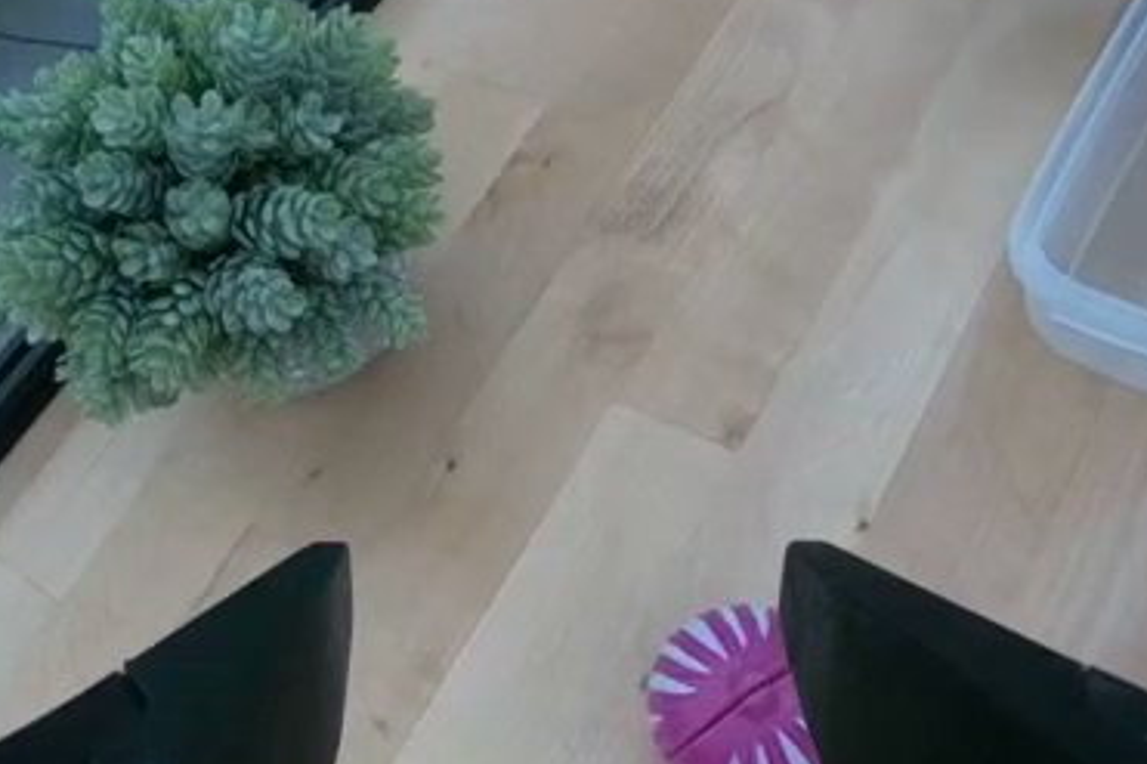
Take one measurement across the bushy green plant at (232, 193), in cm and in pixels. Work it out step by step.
Actual span: about 12.1 cm
Edges: (17, 193), (437, 193)
Span in the image = 437 - 17 = 420 px
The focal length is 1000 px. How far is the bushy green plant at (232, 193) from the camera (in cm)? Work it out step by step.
Distance from the camera = focal length * actual span / span in the image = 1000 * 12.1 / 420 = 28.8 cm
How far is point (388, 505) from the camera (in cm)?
35.1
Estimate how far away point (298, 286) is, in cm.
28.9
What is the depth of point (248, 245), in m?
0.277
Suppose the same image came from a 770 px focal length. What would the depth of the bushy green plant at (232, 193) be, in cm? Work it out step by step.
Distance from the camera = focal length * actual span / span in the image = 770 * 12.1 / 420 = 22.2 cm
